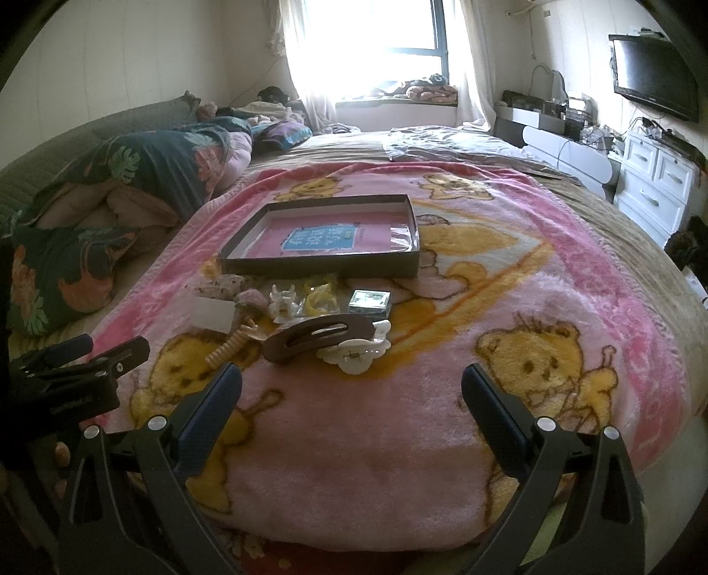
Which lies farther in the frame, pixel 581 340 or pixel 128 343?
pixel 581 340

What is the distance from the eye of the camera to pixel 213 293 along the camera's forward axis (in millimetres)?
322

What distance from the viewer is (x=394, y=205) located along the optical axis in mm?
519

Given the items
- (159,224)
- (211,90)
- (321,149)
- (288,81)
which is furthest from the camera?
(288,81)

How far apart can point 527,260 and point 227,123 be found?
4.144 feet

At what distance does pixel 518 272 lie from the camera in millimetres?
345

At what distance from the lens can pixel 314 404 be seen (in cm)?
22.2

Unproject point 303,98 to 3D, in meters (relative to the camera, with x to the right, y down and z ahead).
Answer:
(-0.480, -1.955, 2.228)

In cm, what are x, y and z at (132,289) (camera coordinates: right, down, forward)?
(-44.2, -0.3, 41.9)

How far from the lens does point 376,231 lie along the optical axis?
1.517 feet

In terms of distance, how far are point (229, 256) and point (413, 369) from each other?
33.9 cm

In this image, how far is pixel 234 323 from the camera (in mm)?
300

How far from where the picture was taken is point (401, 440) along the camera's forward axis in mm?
191

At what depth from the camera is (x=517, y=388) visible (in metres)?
0.209

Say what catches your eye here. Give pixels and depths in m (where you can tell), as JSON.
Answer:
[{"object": "brown hair clip", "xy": [320, 338], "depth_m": 0.248}, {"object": "wall television", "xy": [655, 75]}, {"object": "shallow brown box", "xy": [318, 265], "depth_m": 0.360}, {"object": "bright window", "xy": [368, 45]}, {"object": "small square box", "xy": [370, 300], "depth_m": 0.296}, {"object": "beige spiral tie", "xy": [228, 346]}]

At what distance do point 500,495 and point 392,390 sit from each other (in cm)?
13.6

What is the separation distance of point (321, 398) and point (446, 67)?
3.630 meters
